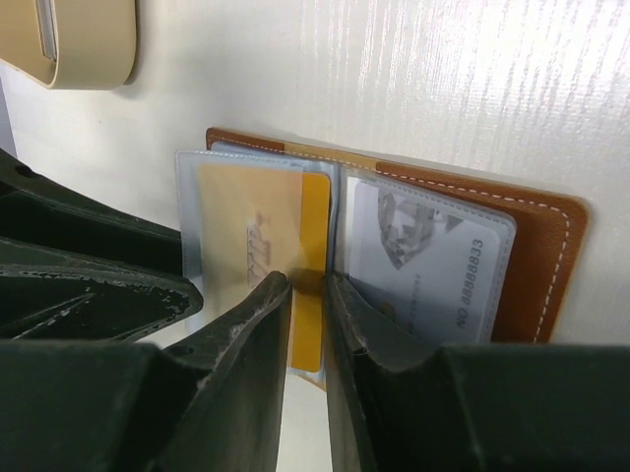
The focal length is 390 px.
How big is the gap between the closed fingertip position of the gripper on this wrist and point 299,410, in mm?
73

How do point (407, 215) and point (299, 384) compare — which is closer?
point (407, 215)

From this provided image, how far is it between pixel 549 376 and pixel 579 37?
0.084m

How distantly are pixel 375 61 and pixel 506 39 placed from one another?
0.123 ft

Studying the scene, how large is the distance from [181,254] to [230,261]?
22 mm

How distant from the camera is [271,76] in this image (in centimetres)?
14.7

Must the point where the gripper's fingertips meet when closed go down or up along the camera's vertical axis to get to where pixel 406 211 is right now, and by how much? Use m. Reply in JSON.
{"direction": "up", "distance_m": 0.026}

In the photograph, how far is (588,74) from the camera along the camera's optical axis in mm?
82

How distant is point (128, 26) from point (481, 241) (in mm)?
202

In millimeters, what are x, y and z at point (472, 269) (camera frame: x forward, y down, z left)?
(103, 9, -42)

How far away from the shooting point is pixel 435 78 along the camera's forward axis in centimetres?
10.5

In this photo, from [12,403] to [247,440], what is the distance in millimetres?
44

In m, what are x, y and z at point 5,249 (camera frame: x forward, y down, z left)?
(0.119, 0.004, 0.098)

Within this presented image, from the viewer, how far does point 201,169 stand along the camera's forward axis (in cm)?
14.8

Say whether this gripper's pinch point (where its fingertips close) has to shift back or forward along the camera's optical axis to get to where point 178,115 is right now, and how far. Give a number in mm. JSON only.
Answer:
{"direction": "forward", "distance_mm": 49}

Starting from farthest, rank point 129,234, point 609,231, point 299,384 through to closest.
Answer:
1. point 299,384
2. point 129,234
3. point 609,231

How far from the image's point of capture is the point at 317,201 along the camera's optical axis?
0.432ft

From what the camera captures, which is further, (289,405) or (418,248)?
(289,405)

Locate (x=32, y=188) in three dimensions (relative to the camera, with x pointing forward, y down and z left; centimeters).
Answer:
(14.2, -1.8, 10.6)

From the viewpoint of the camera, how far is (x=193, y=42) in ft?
0.575

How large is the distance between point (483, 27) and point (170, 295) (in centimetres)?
12.3

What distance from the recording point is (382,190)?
0.118 meters

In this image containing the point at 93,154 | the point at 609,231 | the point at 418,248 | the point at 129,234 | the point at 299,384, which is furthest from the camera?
the point at 93,154

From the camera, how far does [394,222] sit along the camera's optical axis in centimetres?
11.7

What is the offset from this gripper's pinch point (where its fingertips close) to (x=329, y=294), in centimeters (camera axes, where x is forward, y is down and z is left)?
(-3.2, -0.1, -0.7)

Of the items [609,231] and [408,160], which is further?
[408,160]

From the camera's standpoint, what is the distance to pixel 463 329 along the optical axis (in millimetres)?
108
